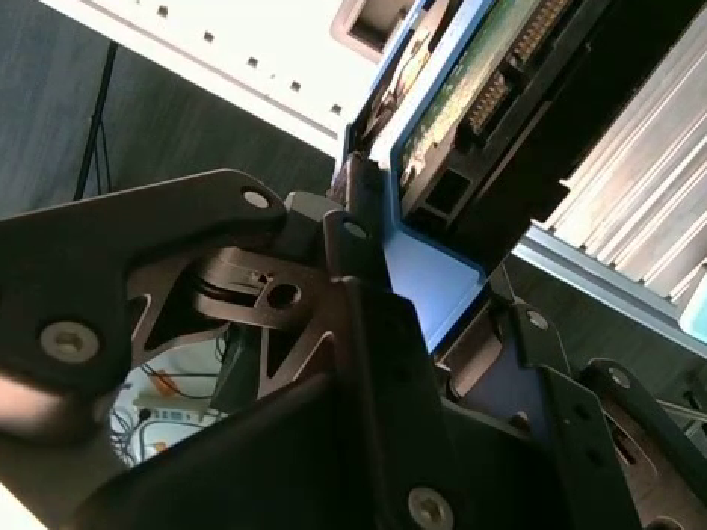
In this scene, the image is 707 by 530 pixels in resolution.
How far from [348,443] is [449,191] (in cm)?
6.5

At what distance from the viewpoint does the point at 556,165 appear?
0.116m

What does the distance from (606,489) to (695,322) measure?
1.897ft

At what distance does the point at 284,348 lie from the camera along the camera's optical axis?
0.369 feet

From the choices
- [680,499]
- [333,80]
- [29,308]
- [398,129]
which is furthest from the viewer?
[333,80]

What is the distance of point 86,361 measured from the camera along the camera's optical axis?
68 millimetres

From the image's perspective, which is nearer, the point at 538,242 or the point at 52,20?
the point at 538,242

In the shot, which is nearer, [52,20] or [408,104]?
[408,104]

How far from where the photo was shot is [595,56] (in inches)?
4.14

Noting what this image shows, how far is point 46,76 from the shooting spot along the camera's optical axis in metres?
1.295

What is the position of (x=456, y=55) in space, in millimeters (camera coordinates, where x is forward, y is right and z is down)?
(142, 25, -50)

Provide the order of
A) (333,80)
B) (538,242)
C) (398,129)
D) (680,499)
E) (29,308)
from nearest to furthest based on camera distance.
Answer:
(29,308) → (680,499) → (398,129) → (333,80) → (538,242)

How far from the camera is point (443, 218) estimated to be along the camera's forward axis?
127mm

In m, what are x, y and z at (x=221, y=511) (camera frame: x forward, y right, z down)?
(0.062, -0.014, 0.025)

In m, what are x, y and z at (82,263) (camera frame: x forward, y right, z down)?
(0.080, -0.036, 0.000)

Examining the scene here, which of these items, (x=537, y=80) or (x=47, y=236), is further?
(x=537, y=80)

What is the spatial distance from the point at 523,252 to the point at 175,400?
4.176 ft

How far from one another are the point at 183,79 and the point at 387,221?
1279mm

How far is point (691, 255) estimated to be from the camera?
587 mm

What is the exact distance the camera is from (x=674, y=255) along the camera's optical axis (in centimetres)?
58.7

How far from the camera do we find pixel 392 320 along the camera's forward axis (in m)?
0.092
